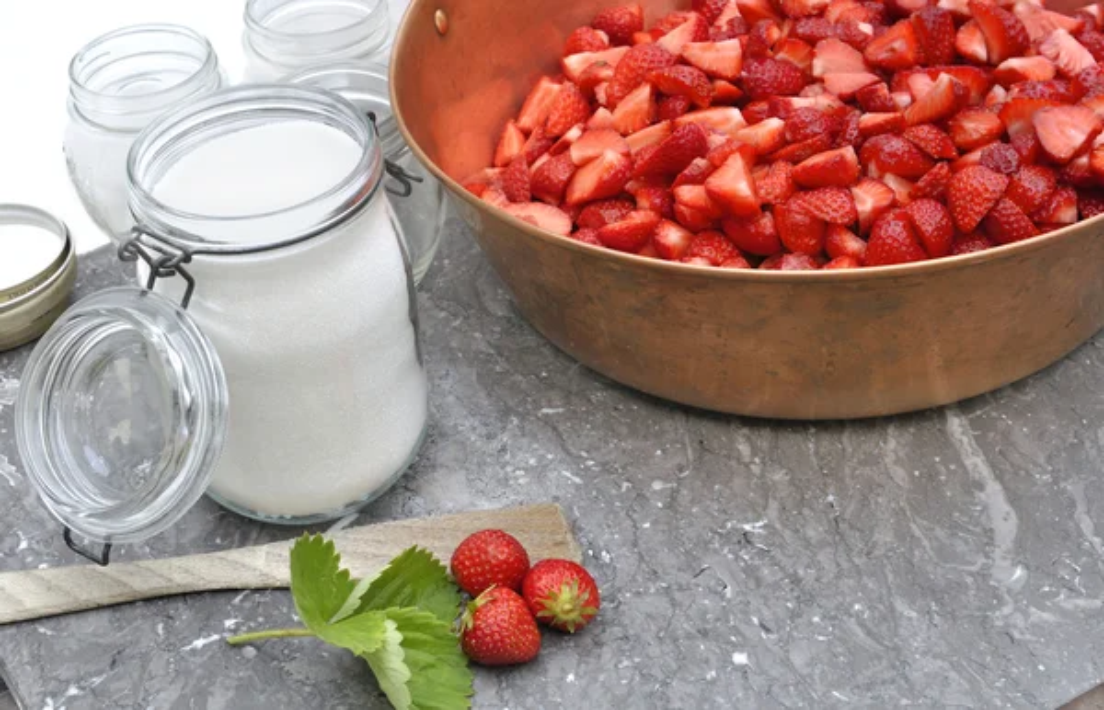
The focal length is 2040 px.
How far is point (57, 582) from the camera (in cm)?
83.9
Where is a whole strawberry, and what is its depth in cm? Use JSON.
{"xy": [490, 561], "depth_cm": 80.7}
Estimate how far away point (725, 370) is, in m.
0.862
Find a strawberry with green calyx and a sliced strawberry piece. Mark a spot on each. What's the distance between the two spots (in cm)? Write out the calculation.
Strawberry with green calyx: pixel (499, 629), depth ≈ 78.4 cm
Sliced strawberry piece: pixel (895, 157), depth ≈ 88.4 cm
Difference in the image plane ≈ 25.5 cm
Depth difference = 88.4 - 78.4 = 10.0 cm
Distance = sqrt(difference in the image plane^2 + depth difference^2) = sqrt(25.5^2 + 10.0^2) = 27.4 cm
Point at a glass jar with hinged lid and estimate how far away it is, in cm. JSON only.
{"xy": [238, 332], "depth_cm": 78.8}
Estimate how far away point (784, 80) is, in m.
0.947
